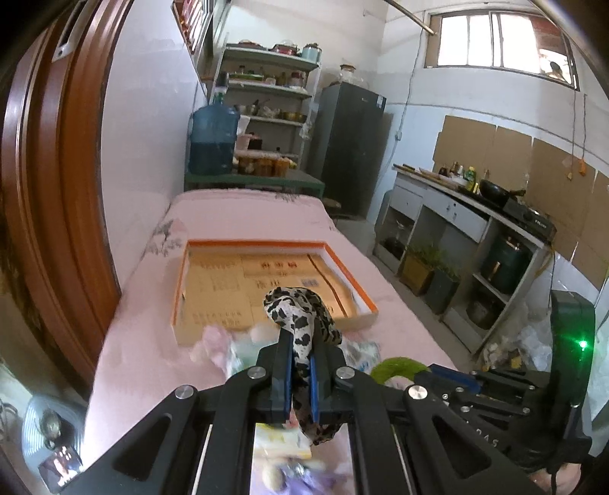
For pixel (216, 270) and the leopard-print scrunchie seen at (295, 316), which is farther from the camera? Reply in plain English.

Measured from the camera, the farther of pixel (216, 270) and the leopard-print scrunchie seen at (295, 316) is pixel (216, 270).

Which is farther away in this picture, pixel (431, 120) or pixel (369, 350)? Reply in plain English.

Of the two, pixel (431, 120) and pixel (369, 350), the farther is pixel (431, 120).

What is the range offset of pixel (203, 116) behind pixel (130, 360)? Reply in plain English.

The front-to-back separation from pixel (130, 360) back to pixel (203, 116) is 73.5 cm.

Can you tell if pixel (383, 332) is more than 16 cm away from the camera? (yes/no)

yes

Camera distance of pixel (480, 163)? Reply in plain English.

Pixel (480, 163) has a depth from the camera of 126.4 cm.

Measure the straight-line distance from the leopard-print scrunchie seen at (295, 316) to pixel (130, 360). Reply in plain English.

The distance separating the leopard-print scrunchie seen at (295, 316) and pixel (130, 360) is roughly 25.4 cm.

